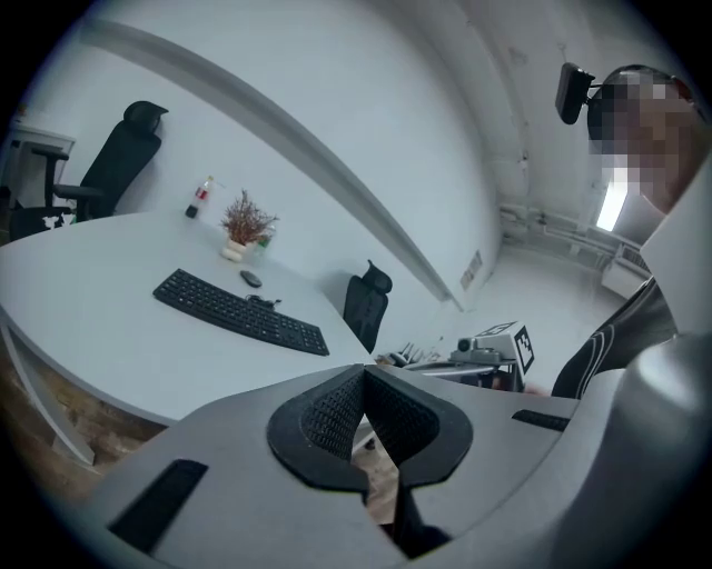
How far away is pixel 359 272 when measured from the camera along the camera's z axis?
4.546ft

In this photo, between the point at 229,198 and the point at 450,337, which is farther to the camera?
the point at 450,337

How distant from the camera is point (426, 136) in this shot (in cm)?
101.3

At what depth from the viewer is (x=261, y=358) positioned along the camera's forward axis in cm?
29.6

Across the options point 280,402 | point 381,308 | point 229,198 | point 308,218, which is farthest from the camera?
point 381,308

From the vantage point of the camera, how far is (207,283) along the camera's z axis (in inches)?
13.08

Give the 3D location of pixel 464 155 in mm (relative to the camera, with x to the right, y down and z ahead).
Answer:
(1036, -1305, 1276)

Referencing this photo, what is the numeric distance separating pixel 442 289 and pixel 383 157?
5.861ft

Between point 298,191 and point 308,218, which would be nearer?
point 298,191

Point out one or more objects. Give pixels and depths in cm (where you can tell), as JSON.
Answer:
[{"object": "keyboard", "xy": [240, 311], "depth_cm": 35.2}, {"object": "bottle", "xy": [200, 198]}, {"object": "potted plant", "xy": [245, 221], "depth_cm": 55.2}]

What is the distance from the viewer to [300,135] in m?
0.744

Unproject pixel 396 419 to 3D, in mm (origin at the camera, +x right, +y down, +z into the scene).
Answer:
(19, 72, 75)

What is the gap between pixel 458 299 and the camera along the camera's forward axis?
2233 millimetres

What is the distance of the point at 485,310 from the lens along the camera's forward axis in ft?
7.772

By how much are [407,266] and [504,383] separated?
1567mm

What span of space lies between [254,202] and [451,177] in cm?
161.6

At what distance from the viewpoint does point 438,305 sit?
228.1cm

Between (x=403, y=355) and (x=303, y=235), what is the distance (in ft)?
6.329
